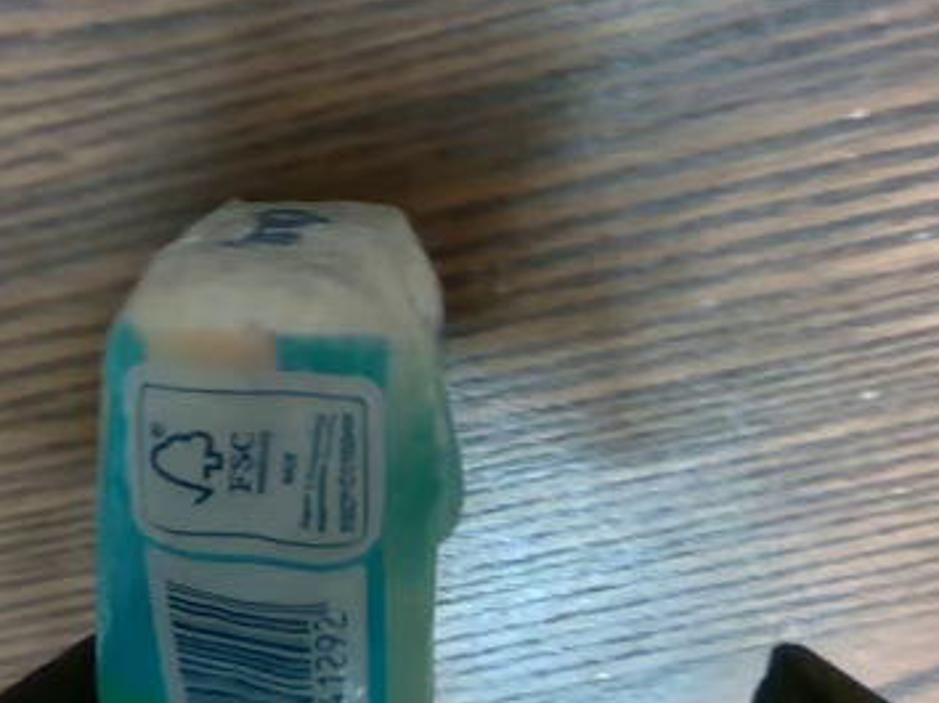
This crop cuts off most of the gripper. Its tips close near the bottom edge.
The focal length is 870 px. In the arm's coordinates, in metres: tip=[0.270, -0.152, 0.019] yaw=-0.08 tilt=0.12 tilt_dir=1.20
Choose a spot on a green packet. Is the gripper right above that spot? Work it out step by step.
Green packet: at (277, 478)
Going straight down, the gripper lands at: (439, 683)
Gap right in the image ≈ -0.014 m
Gap up in the image ≈ 0.033 m
Image right, in the arm's axes = (cos(yaw), sin(yaw)) = (cos(-0.08), sin(-0.08)) = (0.997, -0.080)
Image up, in the arm's axes = (-sin(yaw), cos(yaw)) = (0.080, 0.997)
Move = gap right × image right + gap up × image up = -0.014 × (0.997, -0.080) + 0.033 × (0.080, 0.997) = (-0.011, 0.034) m
Goal = tip + move = (0.270, -0.152) + (-0.011, 0.034) = (0.259, -0.118) m
Length of the move = √((-0.011)² + 0.034²) = 0.036 m
Lined up (within 0.02 m)? 0.036 ≥ 0.02, so no
